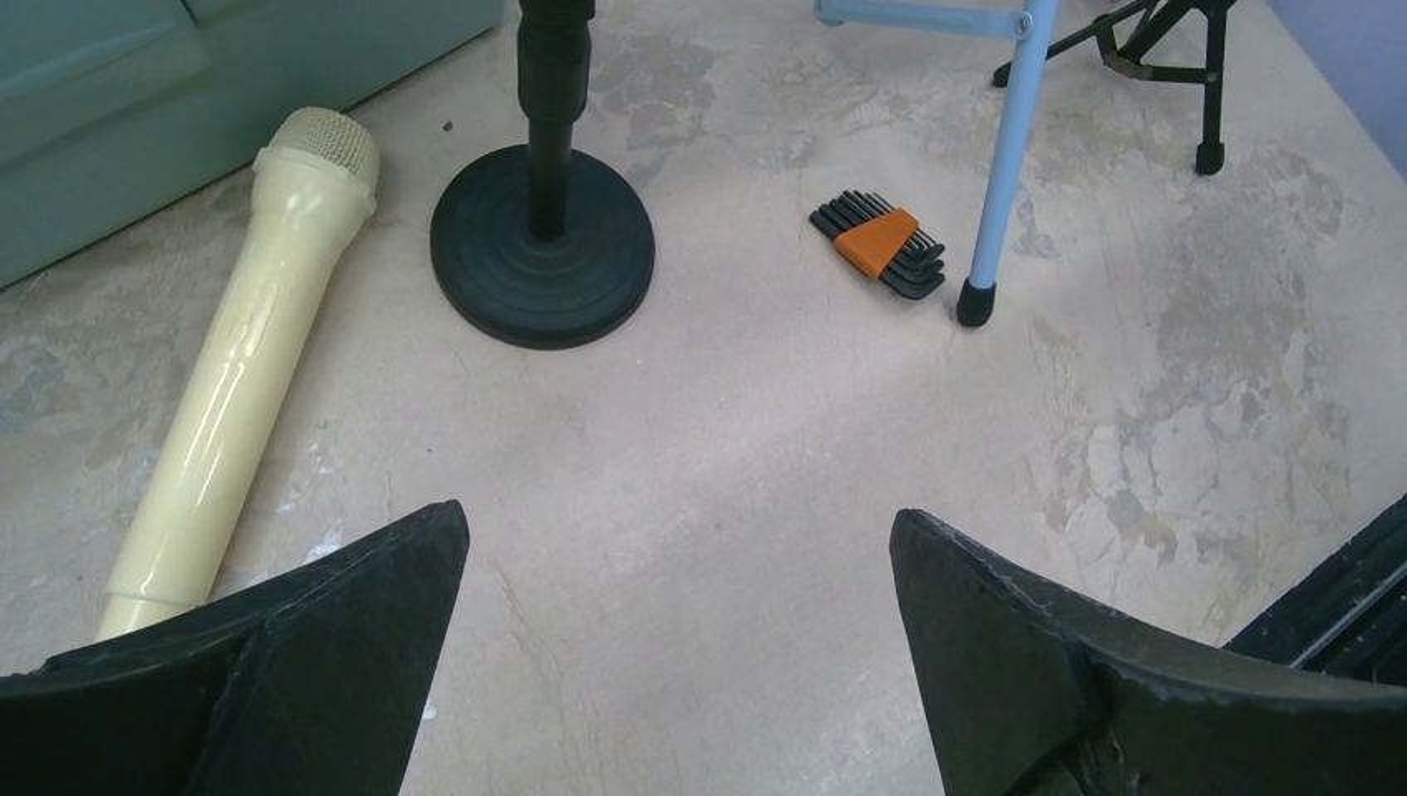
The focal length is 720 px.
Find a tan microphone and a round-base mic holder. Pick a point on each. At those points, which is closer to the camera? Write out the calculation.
Tan microphone: at (319, 158), depth ~ 30.2 cm
Round-base mic holder: at (545, 294), depth ~ 33.9 cm
Compare the depths: 30.2 < 33.9
Closer: tan microphone
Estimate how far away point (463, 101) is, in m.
0.379
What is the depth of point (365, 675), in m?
0.104
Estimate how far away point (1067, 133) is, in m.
0.479
